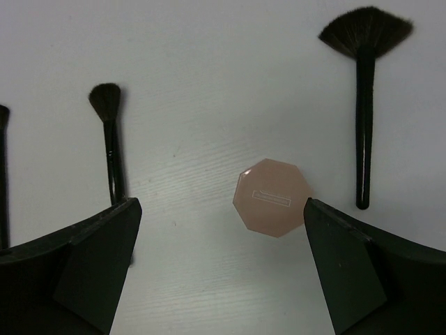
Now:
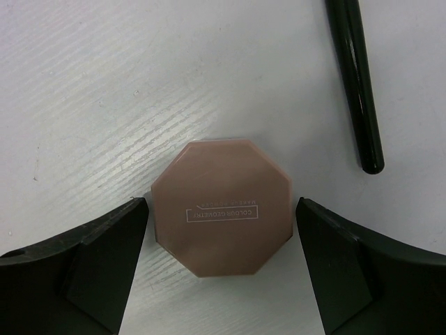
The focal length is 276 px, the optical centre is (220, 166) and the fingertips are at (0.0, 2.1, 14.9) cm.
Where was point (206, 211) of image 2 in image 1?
[263, 194]
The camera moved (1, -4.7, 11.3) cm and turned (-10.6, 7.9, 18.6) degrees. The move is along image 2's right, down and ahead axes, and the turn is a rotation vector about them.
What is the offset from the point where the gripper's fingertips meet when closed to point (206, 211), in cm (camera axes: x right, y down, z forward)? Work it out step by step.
In image 1: (263, 194)
Lens distortion: small
Corrected for the turn = (263, 194) rotated by (10.6, -7.9, -18.6) degrees = (224, 135)
Shift in y = 135 − 211 = -76 px
Pixels from centre = 135 − 166 = -31 px
Depth = (focal length × move down − pixels from centre × move ahead) / shift = (276 × (-4.7) − (-31) × 11.3) / (-76) = (-1297.2 − (-350.3)) / (-76) = -946.9 / (-76) = 12.5 cm
Right of the camera = (x − centre x) × depth / focal length = (206 − 220) × 12.5 / 276 = -0.6 cm
Down from the camera = (y − centre y) × depth / focal length = (211 − 166) × 12.5 / 276 = 2.0 cm
From the fingertips = (right, down, depth) − fingertips = (-0.6, 2.0, 12.5) − (0.0, 2.1, 14.9) = (-0.6, -0.1, -2.4) cm
Between the fingers? no
